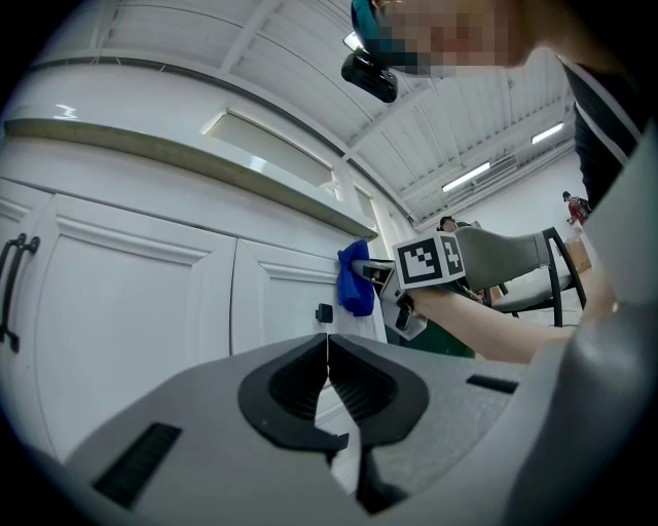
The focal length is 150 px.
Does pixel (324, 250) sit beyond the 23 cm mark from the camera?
yep
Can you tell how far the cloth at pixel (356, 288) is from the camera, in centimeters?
The depth is 29.4 cm.
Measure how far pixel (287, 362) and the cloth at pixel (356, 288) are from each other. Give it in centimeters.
~23.9 cm
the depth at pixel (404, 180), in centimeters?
I'd estimate 278.9 cm.
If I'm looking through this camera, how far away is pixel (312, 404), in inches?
About 3.1 in.
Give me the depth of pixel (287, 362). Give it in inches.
Depth: 2.7 in.
